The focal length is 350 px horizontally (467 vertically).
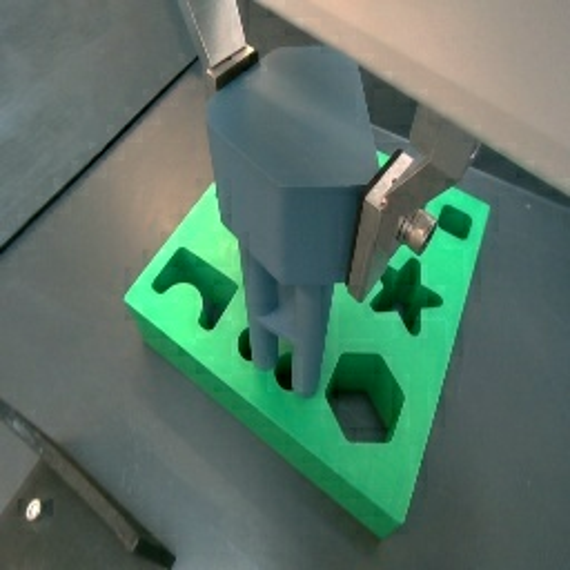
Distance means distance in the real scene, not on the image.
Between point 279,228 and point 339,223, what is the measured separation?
0.022 m

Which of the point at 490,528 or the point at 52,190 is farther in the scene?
the point at 52,190

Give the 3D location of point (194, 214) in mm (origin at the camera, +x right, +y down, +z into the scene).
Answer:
(-75, -47, 311)

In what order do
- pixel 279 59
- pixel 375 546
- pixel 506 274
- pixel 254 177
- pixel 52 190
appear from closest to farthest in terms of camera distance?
pixel 254 177 → pixel 279 59 → pixel 375 546 → pixel 506 274 → pixel 52 190

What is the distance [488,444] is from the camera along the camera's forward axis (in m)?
0.269

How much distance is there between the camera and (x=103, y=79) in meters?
0.434

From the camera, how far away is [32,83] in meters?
0.379

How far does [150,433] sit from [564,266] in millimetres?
409

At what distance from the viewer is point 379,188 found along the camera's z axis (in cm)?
11.6

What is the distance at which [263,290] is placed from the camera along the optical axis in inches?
7.38

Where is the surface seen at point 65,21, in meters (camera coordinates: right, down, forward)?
(-0.249, -0.232, 0.403)

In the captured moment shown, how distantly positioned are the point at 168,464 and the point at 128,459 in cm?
3.1

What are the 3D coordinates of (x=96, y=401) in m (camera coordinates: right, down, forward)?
(-0.150, 0.073, 0.285)

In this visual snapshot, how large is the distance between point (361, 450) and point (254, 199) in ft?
0.486

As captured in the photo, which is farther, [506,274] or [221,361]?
[506,274]

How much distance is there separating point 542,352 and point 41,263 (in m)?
0.481

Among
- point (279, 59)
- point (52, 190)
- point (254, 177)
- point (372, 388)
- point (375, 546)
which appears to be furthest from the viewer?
point (52, 190)

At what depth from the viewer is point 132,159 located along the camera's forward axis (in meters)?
0.422

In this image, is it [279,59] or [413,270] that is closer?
[279,59]

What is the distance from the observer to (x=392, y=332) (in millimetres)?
257

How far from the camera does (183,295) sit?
0.272m

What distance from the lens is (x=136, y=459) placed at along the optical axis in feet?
0.869

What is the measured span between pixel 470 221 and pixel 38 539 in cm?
38.6
